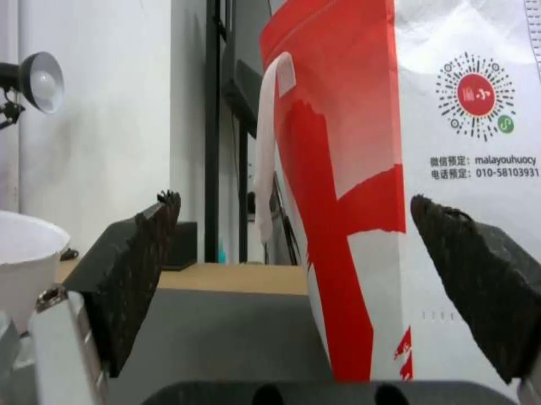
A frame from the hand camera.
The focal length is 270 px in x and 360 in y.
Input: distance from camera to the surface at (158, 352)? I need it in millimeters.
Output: 345 mm
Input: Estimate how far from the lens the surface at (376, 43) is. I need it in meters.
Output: 0.191 m
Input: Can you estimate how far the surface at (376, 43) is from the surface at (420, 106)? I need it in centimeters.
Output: 4.6 cm
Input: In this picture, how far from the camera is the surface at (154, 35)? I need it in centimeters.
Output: 88.7 cm
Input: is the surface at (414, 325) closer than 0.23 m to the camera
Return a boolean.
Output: True
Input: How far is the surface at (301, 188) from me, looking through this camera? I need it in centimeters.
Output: 24.2 cm
